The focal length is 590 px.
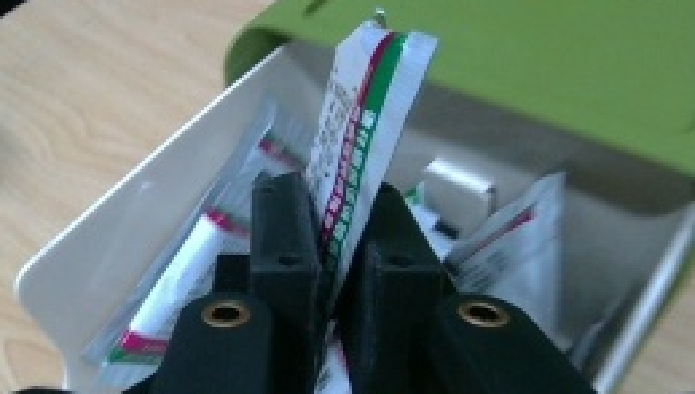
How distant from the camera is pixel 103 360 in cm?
18.3

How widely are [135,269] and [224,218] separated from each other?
0.034m

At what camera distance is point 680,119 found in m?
0.153

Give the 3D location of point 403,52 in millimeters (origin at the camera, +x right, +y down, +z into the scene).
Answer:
(7, -18, 75)

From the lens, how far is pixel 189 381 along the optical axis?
5.9cm

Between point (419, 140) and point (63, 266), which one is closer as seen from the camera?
point (63, 266)

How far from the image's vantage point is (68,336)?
175mm

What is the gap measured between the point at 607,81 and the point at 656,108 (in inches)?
0.56

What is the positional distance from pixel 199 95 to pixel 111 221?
0.711 ft

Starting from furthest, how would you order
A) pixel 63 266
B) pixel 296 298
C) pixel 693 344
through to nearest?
pixel 693 344
pixel 63 266
pixel 296 298

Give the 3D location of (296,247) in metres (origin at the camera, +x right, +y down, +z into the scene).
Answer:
(-0.008, 0.007, 0.084)

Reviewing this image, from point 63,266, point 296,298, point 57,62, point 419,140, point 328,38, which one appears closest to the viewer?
point 296,298

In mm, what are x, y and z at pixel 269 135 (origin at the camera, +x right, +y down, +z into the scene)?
(-27, -21, 199)

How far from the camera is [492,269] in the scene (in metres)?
0.180

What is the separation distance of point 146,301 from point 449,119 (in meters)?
0.115

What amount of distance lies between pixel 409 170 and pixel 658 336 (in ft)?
0.404

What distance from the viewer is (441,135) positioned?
20.3 cm

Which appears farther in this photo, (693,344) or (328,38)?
(693,344)

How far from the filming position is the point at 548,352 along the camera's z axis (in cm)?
6.9

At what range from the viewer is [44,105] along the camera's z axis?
14.98 inches

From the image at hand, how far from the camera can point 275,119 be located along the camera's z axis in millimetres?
199

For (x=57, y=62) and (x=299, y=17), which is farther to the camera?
(x=57, y=62)

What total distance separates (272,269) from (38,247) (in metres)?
0.275
